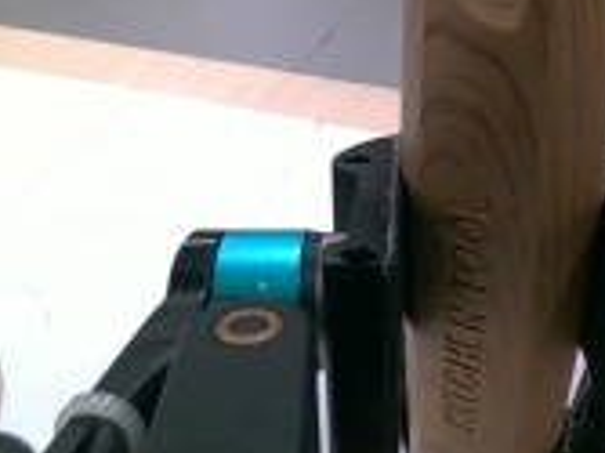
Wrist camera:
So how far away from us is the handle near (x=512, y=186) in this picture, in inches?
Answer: around 3.4 inches
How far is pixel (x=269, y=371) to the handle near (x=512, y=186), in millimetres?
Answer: around 36 millimetres
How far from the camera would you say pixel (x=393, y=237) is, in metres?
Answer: around 0.085 metres
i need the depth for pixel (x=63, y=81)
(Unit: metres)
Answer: around 0.544 metres
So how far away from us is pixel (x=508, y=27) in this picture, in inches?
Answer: around 3.1 inches
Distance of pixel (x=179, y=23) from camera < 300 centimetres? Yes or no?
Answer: yes
